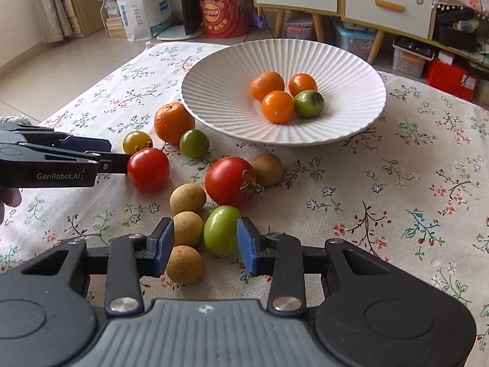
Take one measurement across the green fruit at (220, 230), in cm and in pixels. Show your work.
Physical span ≈ 3.4 cm
Edge pixels: (218, 256), (224, 205)
Span in the image = √((224 − 218)² + (256 − 205)²) = 51 px
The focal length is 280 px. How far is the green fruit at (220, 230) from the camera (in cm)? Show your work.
Depth = focal length × physical span ÷ span in the image = 280 × 3.4 ÷ 51 = 18.7 cm
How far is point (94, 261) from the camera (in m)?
0.085
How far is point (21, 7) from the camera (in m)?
1.605
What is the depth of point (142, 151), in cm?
22.7
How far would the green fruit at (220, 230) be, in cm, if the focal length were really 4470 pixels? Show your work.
Depth = focal length × physical span ÷ span in the image = 4470 × 3.4 ÷ 51 = 298.0 cm
